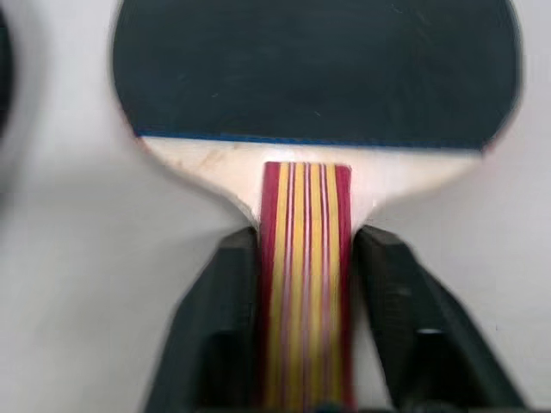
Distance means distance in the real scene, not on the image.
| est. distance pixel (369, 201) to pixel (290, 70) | 2.0 inches. |
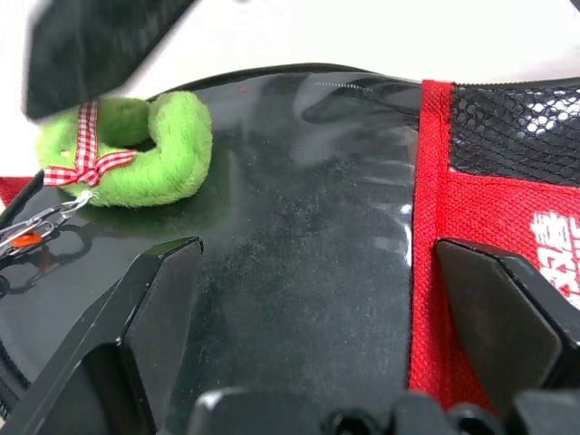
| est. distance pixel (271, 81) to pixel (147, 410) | 5.8 inches. |
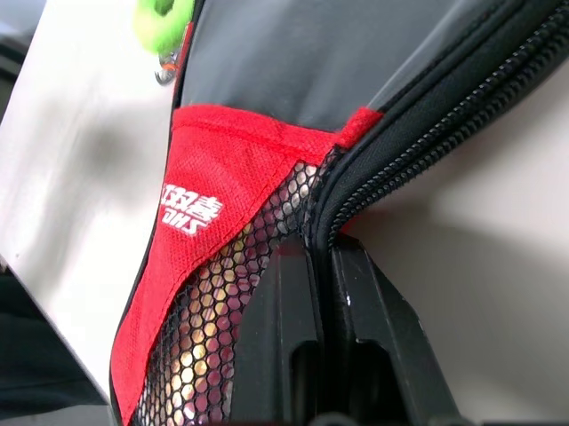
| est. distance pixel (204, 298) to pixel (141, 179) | 5.5 inches. |
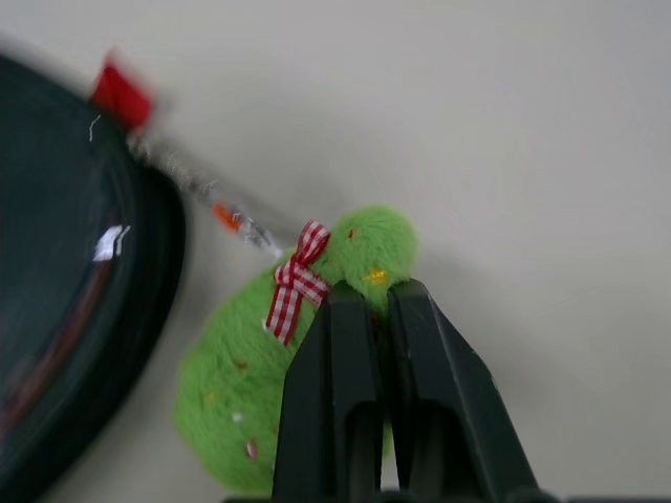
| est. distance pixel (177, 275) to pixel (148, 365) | 1.3 inches. |
